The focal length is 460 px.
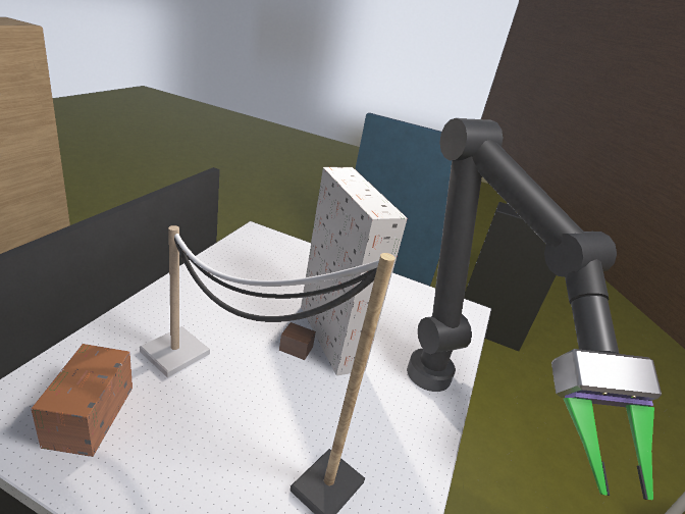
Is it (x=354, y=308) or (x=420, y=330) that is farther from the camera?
(x=420, y=330)

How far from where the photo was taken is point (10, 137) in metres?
1.323

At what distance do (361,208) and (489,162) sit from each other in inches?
7.59

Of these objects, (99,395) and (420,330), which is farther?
(420,330)

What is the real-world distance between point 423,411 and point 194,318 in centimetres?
43.9

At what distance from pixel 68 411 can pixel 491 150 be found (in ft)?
2.140

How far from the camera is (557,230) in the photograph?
0.642m

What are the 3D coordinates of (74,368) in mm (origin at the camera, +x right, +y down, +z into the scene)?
(-359, 150, 603)

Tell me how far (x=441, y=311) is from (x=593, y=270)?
225mm

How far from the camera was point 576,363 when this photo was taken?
0.550 metres

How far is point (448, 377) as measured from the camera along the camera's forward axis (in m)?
0.787

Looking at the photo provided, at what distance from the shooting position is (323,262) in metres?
0.810

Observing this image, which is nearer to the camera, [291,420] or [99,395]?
[99,395]

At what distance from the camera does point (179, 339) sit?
77.3cm

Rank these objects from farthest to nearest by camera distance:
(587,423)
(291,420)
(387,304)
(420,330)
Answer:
(387,304) → (420,330) → (291,420) → (587,423)

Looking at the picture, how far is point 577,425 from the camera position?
1.772ft

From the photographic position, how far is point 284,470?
61.8 cm

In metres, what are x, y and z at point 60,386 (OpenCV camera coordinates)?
(-0.361, 0.165, 0.575)

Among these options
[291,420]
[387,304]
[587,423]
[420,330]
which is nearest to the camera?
[587,423]

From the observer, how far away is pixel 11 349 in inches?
30.97

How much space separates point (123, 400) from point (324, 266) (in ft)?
1.234

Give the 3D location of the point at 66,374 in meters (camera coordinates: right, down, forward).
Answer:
(-0.364, 0.155, 0.592)

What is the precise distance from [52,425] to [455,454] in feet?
1.807
